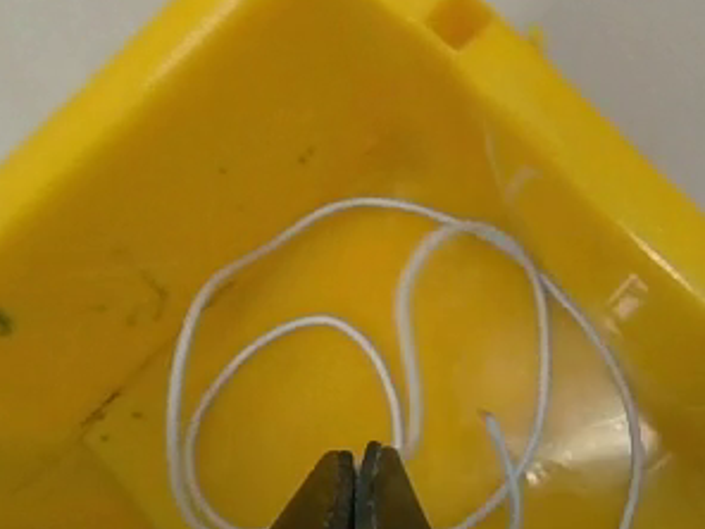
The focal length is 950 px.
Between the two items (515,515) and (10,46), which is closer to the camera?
(515,515)

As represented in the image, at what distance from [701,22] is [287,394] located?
0.119m

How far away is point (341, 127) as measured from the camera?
0.176 m

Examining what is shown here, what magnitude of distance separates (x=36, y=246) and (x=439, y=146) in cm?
7.2

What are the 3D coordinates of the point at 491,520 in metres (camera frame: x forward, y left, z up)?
(0.185, -0.028, -0.052)

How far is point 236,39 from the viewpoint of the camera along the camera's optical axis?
0.142 metres

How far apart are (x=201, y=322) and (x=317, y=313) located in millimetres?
25

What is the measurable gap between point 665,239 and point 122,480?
0.133 metres

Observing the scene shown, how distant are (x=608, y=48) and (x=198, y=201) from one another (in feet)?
0.323

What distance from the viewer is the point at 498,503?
185 mm

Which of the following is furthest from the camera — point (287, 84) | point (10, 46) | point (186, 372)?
point (10, 46)

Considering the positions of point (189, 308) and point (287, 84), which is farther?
point (189, 308)

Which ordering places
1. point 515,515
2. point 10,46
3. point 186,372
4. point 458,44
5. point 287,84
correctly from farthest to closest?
1. point 10,46
2. point 186,372
3. point 515,515
4. point 287,84
5. point 458,44

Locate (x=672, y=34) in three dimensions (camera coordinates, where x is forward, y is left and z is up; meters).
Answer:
(0.203, -0.069, 0.049)

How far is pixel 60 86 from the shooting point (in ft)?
0.781

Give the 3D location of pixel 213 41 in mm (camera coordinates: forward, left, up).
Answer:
(141, 20, 32)

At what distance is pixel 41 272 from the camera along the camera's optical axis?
0.489ft

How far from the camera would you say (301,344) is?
0.664ft

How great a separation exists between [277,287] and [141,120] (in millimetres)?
69

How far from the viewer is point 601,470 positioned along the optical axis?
18.3 cm

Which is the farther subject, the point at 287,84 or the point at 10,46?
the point at 10,46

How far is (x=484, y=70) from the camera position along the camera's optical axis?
12.8cm

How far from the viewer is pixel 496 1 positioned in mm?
215
